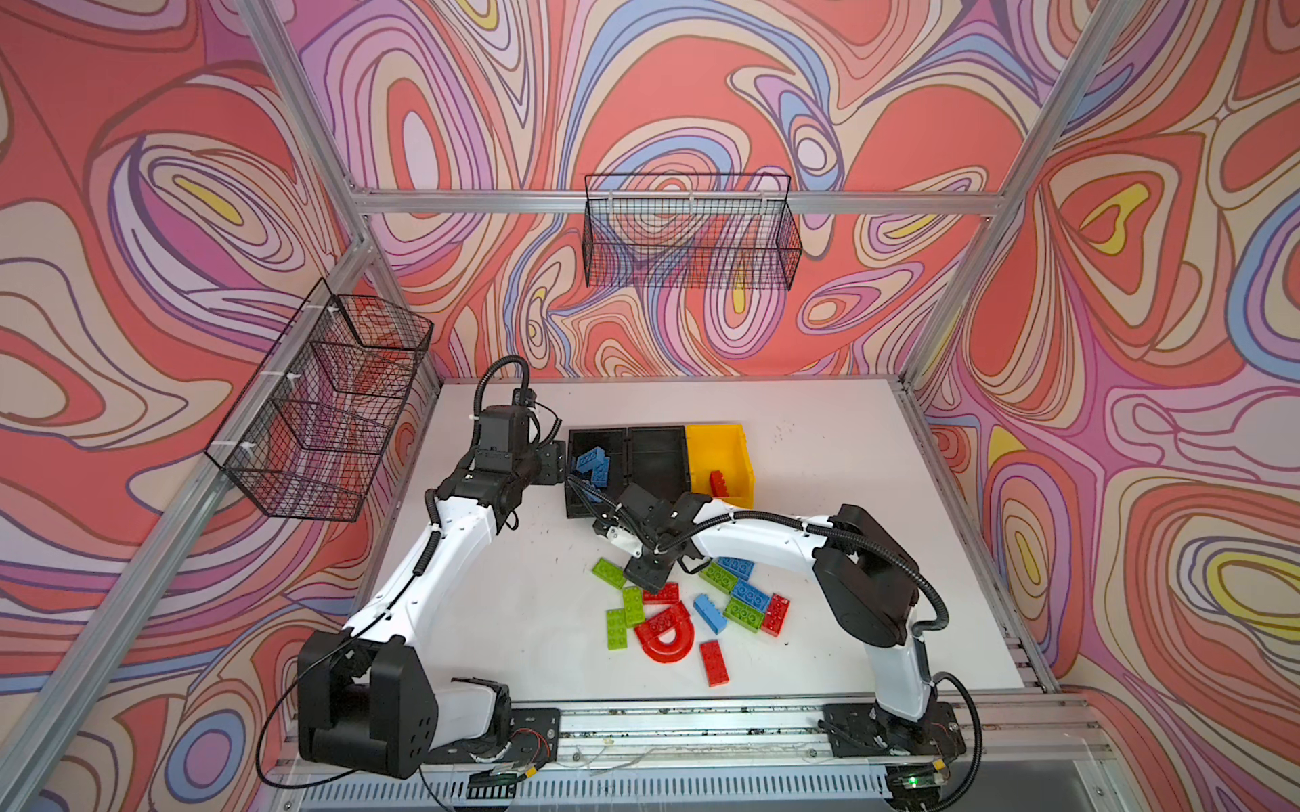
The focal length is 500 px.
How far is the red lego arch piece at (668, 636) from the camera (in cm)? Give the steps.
Edge pixels: (644, 651), (692, 622)
Physical size ≈ 9.3 cm
Size in pixels = sqrt((692 - 644)^2 + (651 - 622)^2) = 56 px
Depth = focal length * physical size / size in pixels = 500 * 9.3 / 56 = 83.0 cm
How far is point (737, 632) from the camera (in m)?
0.848
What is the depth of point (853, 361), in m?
1.268
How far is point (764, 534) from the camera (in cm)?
57.1
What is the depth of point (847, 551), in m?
0.561
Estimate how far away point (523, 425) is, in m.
0.657
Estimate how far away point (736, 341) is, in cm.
121.3
